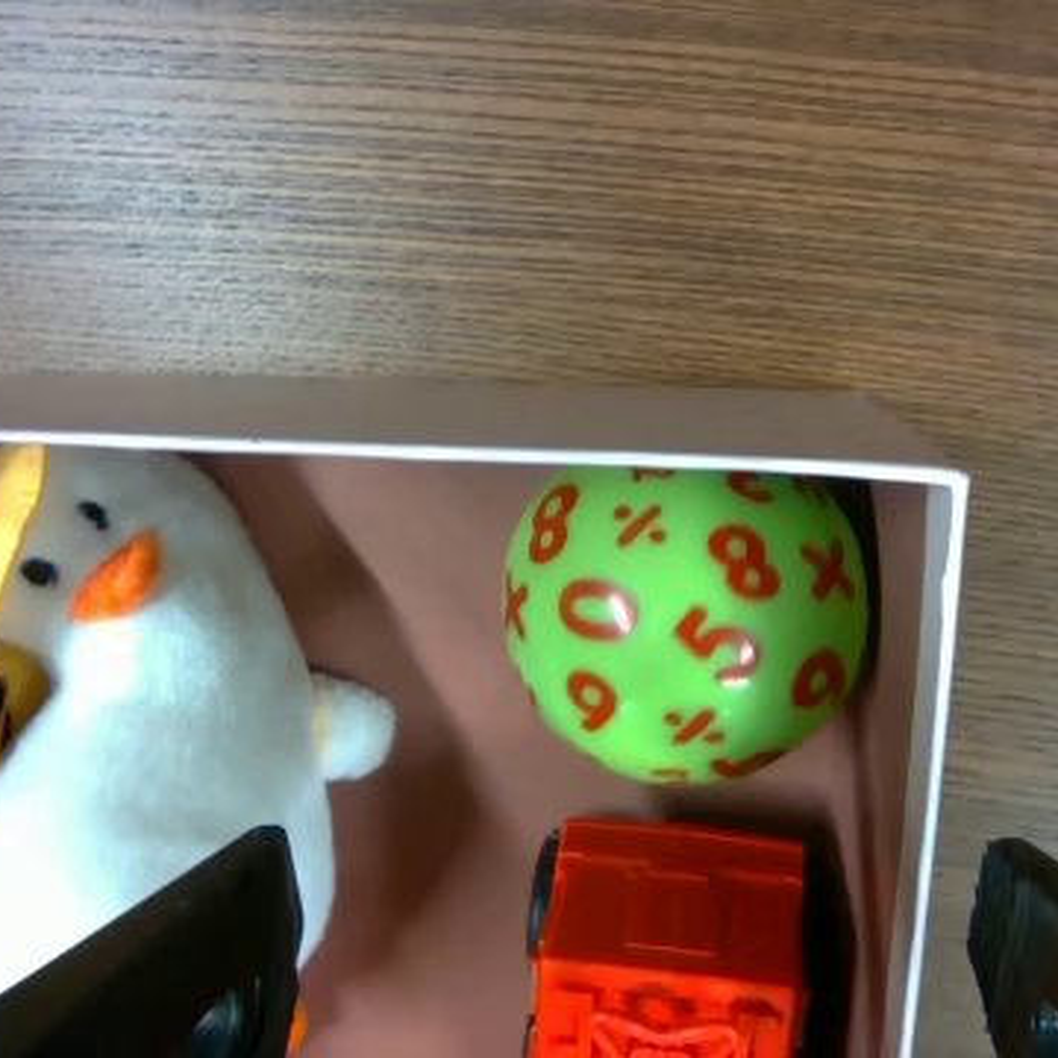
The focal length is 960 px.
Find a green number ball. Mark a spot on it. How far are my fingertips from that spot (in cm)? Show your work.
Where the fingertips would meet: pixel (650, 875), depth ~ 9.5 cm
Green number ball: pixel (692, 589), depth ~ 14.5 cm
Ahead = object depth - fingertip depth = 14.5 - 9.5 = 5.0 cm
Right of the fingertips ~ 0.6 cm
Down from the fingertips ~ -2.5 cm
Straight-line distance = sqrt(ahead**2 + right**2 + down**2) = sqrt(5.0**2 + 0.6**2 + (-2.5)**2) = 5.6 cm
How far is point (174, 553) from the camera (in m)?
0.187
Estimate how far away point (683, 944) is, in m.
0.166
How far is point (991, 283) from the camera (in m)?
0.194
